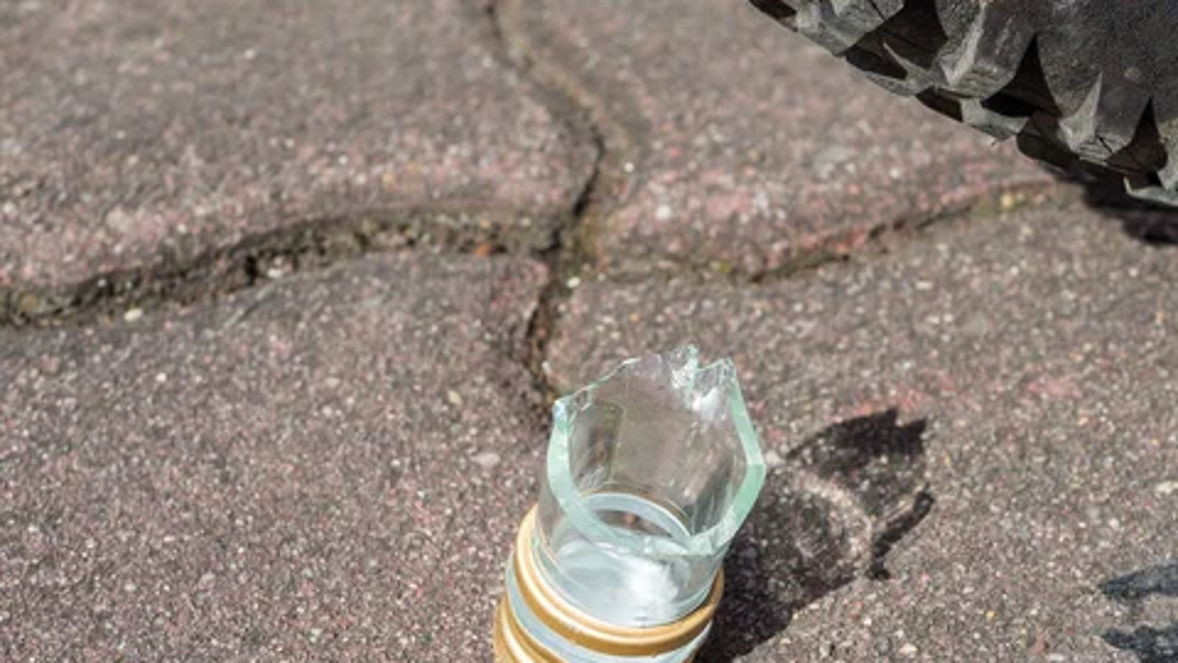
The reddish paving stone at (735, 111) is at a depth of 20.2 inches.
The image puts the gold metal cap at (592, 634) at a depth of 15.1 inches.
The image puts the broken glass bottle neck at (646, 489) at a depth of 16.2 inches.
